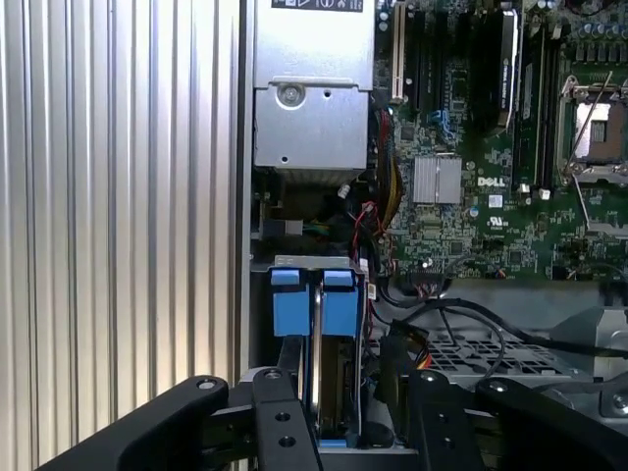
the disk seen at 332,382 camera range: 239 millimeters
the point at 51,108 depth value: 371 millimeters
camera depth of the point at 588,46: 357 millimeters
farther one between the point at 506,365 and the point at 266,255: The point at 506,365
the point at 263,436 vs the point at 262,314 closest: The point at 263,436
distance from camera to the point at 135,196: 379 millimeters
